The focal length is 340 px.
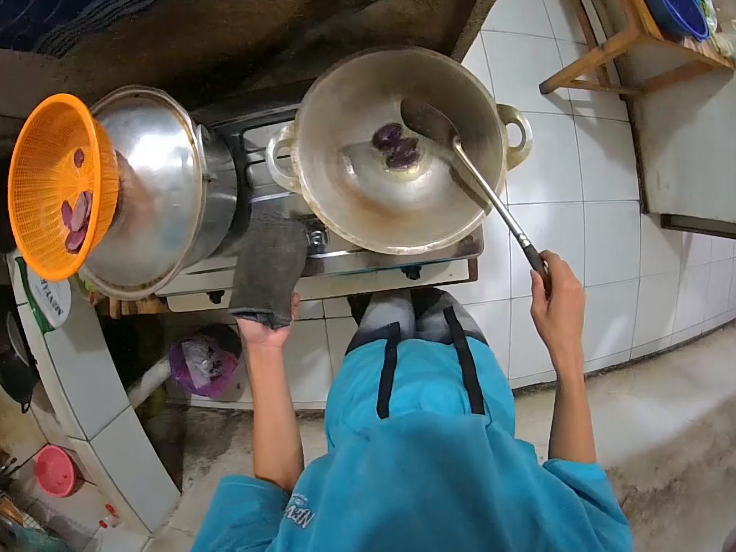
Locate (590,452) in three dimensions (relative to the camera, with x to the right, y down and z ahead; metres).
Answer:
(0.297, 0.238, 0.337)

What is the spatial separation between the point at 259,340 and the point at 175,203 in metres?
0.230

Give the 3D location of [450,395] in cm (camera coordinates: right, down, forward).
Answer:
(12.0, 17.4, 46.1)

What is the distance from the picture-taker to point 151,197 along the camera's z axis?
1.217 ft

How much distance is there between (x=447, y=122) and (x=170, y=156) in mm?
399

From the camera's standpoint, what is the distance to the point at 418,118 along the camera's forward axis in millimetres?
497

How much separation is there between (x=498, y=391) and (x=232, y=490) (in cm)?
40.9

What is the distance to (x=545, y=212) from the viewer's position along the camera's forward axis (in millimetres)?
1296

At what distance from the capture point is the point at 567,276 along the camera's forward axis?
37.5 centimetres

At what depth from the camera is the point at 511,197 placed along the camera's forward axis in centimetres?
128.0

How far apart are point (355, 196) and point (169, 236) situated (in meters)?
0.294

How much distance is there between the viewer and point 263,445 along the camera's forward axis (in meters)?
0.425

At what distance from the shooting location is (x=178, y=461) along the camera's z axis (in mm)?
991

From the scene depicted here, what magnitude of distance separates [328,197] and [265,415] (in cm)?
34.4

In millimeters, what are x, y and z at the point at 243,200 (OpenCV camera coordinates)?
(-229, -138, 586)

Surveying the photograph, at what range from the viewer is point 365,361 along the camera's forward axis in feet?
1.934

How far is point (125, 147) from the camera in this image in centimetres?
33.8
